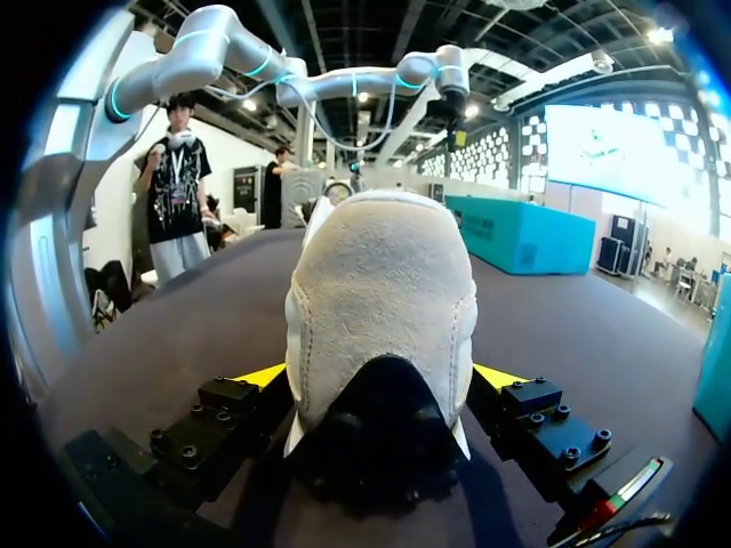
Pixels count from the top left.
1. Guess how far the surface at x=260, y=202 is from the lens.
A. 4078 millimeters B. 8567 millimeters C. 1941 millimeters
A
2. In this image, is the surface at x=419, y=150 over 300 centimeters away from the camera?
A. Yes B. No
A
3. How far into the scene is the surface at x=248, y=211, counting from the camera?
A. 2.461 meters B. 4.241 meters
B
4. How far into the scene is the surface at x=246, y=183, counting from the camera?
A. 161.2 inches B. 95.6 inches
A
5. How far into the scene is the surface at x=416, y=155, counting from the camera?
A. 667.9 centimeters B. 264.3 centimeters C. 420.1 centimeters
A
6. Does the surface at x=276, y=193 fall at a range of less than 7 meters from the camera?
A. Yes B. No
A
